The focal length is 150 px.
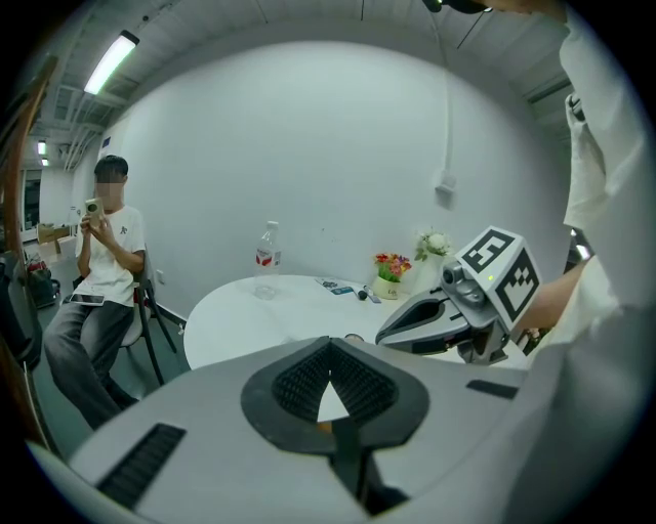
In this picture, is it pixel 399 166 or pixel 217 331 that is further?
pixel 399 166

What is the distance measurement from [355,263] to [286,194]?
461 mm

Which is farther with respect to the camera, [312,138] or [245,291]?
[312,138]

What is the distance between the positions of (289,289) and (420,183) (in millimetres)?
748

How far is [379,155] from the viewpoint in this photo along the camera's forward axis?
60.8cm

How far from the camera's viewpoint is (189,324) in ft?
0.853

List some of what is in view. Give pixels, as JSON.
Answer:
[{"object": "compact", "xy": [353, 336]}]

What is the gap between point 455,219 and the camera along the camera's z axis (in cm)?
63.8

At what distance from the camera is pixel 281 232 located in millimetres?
724

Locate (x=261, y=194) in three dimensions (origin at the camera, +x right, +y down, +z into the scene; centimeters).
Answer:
(-31.9, -32.5, 69.0)

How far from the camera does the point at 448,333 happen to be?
123mm

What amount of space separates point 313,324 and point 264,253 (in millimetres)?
232

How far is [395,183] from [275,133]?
631 millimetres

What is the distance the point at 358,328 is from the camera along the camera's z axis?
16.12 inches

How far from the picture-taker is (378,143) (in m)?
0.595

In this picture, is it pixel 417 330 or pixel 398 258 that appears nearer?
pixel 417 330

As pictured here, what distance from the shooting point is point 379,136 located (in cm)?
58.6

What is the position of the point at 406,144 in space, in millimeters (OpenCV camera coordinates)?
(375, -553, 583)
